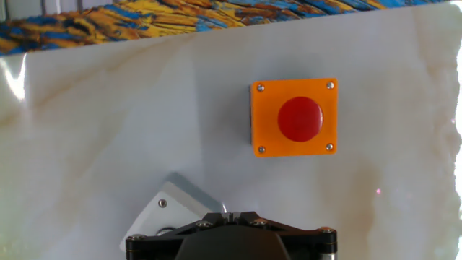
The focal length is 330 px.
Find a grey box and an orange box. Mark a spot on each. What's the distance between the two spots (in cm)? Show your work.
Grey box: at (170, 209), depth ≈ 30.5 cm
Orange box: at (294, 118), depth ≈ 28.5 cm
Gap in the image plane ≈ 14.1 cm
Depth gap = 30.5 - 28.5 = 2.0 cm
Straight-line distance = √(gap in the image plane² + depth gap²) = √(14.1² + 2.0²) = 14.2 cm
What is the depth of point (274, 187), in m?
0.380
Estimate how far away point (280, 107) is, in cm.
30.3
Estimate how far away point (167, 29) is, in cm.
35.5
